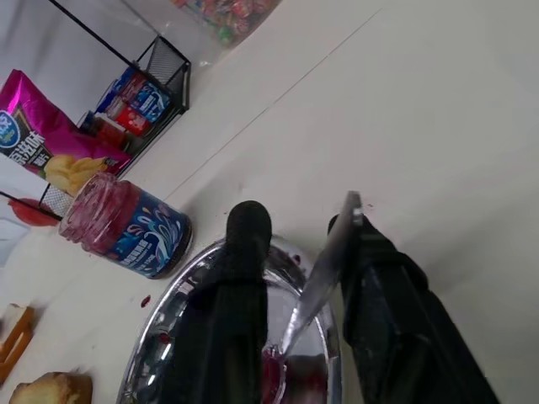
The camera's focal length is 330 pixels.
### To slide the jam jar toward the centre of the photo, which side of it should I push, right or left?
left

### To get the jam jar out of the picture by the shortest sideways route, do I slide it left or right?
left

